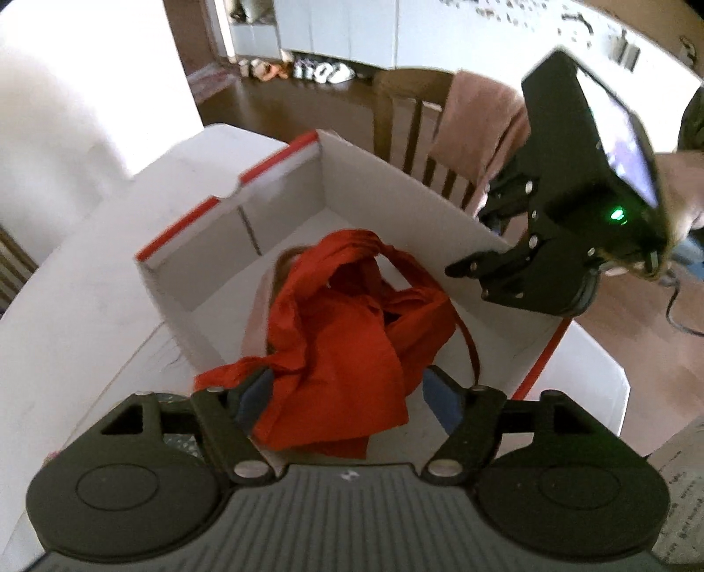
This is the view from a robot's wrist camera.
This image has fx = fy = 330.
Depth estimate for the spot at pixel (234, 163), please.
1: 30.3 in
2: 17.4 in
2
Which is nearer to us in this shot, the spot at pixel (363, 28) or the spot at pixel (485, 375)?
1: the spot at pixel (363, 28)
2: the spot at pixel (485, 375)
2
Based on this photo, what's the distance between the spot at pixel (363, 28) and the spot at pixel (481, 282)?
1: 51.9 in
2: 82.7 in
2
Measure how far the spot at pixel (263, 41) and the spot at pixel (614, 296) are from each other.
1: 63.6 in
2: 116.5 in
2
